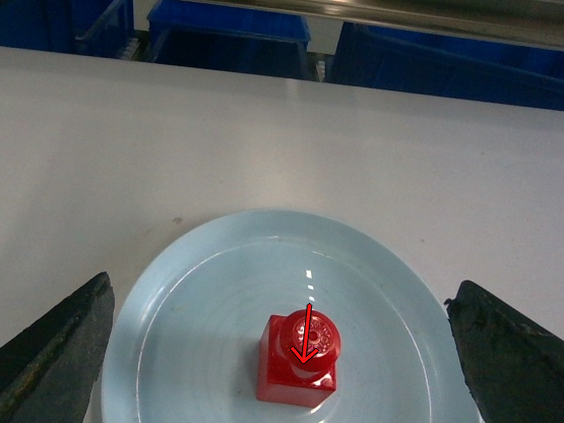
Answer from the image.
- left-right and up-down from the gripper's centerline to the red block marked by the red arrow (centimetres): right: 1.4 / down: 6.9
